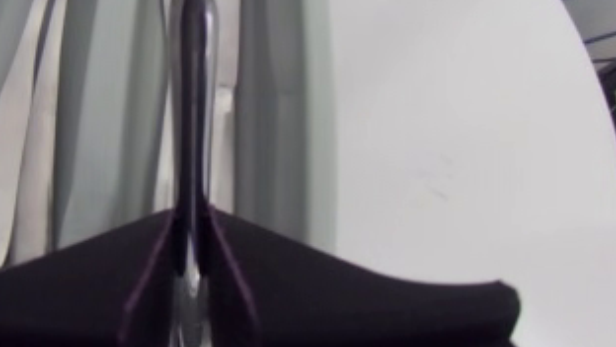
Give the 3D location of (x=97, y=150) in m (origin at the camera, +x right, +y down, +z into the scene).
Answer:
(-0.065, -0.006, 0.130)

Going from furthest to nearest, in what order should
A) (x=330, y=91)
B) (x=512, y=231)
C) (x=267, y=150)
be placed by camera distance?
(x=512, y=231) → (x=267, y=150) → (x=330, y=91)

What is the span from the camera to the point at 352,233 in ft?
0.60

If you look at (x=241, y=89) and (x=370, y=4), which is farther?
(x=370, y=4)

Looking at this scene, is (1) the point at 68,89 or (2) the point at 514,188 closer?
(1) the point at 68,89

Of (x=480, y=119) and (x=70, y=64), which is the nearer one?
(x=70, y=64)

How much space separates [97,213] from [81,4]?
88 mm

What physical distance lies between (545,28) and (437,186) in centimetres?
15.1

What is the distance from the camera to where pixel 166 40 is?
0.534ft

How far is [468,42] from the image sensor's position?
0.748 feet

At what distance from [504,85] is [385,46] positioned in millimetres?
78

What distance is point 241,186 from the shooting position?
0.544 ft

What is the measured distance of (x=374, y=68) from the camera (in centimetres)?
20.2

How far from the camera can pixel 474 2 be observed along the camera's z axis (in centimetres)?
23.7

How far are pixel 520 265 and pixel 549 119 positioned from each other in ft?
0.29

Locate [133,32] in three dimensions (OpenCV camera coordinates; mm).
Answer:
(-60, -49, 142)

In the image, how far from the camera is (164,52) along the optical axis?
0.533 ft

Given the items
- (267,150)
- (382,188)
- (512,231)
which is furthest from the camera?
(512,231)

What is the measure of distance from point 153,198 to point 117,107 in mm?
37

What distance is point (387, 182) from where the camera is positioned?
19.3cm

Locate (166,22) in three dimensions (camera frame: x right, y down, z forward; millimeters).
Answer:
(-55, -59, 164)

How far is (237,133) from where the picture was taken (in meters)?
0.17

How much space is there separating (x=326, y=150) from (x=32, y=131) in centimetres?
10.3
